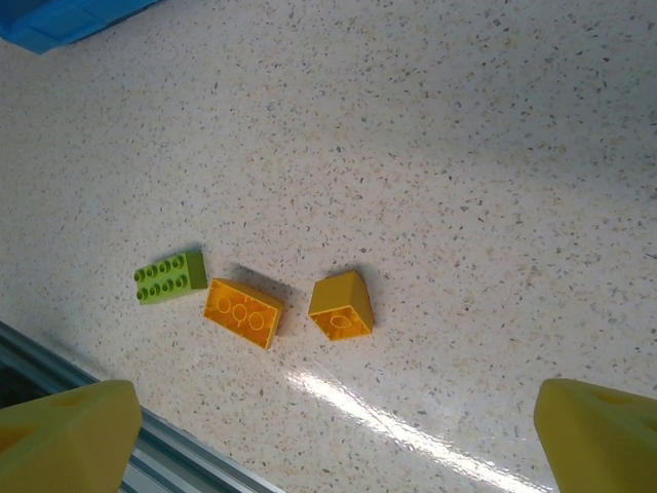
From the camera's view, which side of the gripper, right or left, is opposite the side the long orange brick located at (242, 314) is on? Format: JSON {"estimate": "right"}
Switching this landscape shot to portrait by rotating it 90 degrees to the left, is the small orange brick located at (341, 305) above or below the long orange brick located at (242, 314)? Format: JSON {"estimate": "above"}
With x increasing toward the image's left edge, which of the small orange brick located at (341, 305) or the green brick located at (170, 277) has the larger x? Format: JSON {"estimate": "the green brick"}
